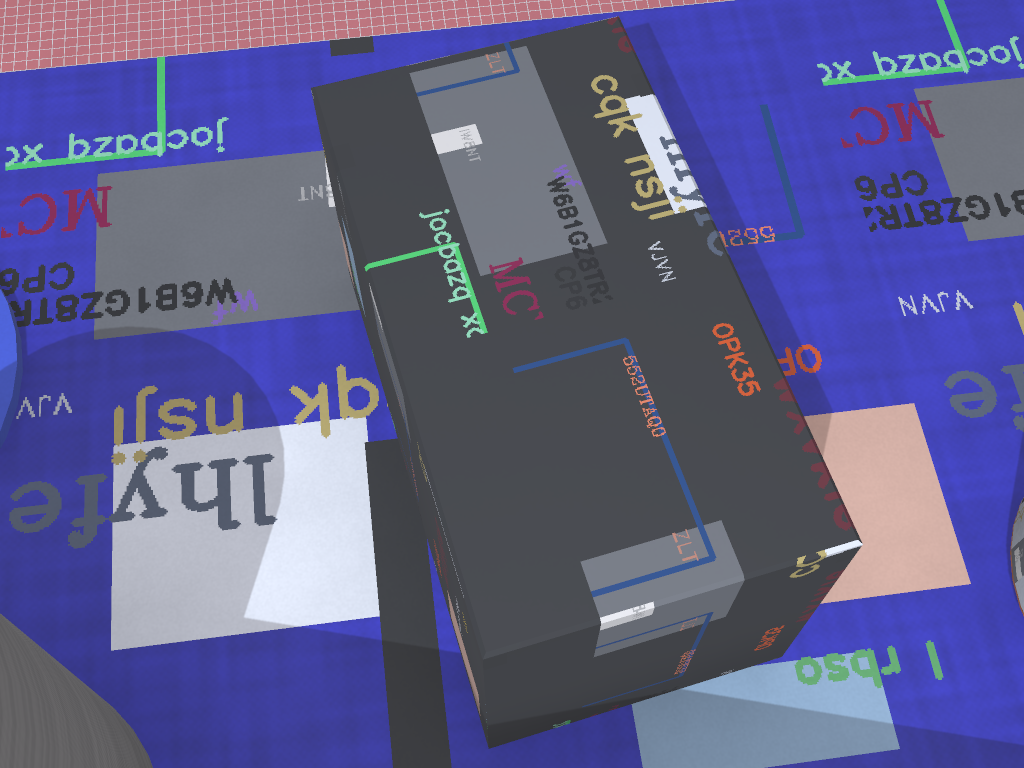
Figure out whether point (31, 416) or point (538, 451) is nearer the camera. Point (538, 451)
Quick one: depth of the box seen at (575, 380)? 22.6 centimetres
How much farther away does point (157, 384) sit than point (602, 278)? 7.1 centimetres
